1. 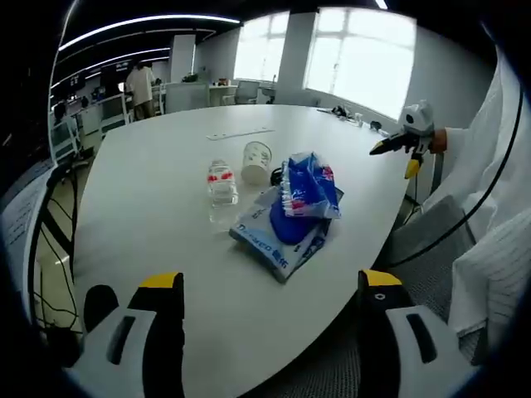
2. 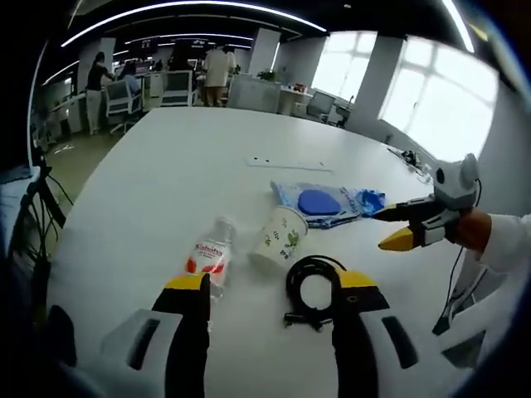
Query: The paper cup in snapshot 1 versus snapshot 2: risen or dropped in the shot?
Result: risen
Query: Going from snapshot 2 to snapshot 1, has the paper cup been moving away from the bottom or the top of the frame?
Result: the bottom
